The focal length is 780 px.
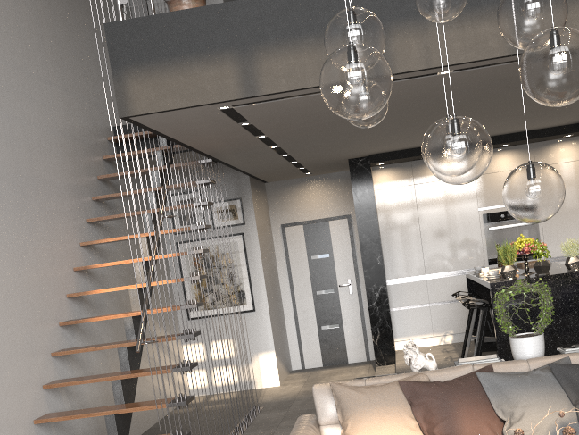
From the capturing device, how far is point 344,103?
252 centimetres

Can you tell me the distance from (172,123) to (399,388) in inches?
101

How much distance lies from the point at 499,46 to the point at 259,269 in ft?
17.7

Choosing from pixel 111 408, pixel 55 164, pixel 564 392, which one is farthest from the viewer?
pixel 55 164

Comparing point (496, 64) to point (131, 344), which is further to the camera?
point (131, 344)

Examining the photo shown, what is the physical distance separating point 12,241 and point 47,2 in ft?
8.67

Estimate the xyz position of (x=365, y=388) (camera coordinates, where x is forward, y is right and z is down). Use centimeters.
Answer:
(441, 44, 98)

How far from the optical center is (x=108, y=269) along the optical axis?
7.87m

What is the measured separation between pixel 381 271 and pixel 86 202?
3599 mm

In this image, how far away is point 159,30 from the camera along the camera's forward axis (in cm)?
525

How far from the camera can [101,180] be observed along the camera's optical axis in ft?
26.7

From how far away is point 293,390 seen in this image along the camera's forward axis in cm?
921

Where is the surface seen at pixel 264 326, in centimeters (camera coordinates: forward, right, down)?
(977, -32, 137)

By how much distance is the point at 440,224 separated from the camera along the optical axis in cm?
964

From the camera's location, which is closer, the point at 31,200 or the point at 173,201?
the point at 31,200

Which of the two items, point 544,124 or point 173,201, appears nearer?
point 544,124

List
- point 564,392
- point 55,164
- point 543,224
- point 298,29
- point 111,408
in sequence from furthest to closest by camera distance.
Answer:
point 543,224 → point 55,164 → point 111,408 → point 298,29 → point 564,392

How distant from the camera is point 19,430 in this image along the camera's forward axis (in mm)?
5574

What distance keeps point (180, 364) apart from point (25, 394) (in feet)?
3.81

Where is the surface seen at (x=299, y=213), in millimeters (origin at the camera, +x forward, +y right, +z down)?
(10952, 140, -51)

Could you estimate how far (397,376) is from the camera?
460 cm

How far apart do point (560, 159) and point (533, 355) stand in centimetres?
528

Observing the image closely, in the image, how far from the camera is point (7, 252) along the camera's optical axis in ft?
19.5
